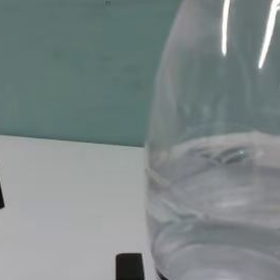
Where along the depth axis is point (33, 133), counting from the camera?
It's about 79.9 cm away.
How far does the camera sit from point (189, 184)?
It's 16.2 cm away.
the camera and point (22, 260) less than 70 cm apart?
yes
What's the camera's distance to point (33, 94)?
Depth: 77.6 cm.
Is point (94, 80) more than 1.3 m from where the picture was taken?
no
